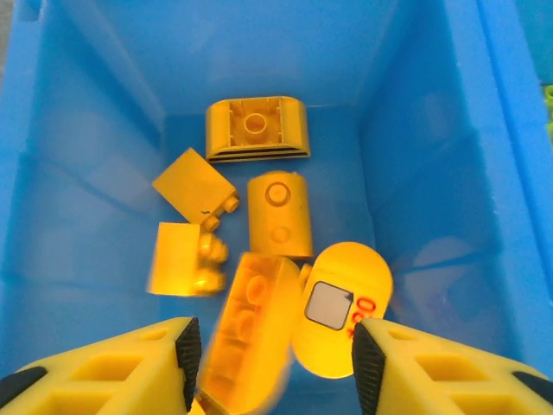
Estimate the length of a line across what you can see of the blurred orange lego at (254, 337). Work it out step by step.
Actual size ≈ 3.4 cm
Endpoints: (217, 328), (290, 347)
Apparent size = sqrt((290 - 217)^2 + (347 - 328)^2) = 75 px
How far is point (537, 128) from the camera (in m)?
0.096
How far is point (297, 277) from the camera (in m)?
0.155
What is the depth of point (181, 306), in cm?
19.1
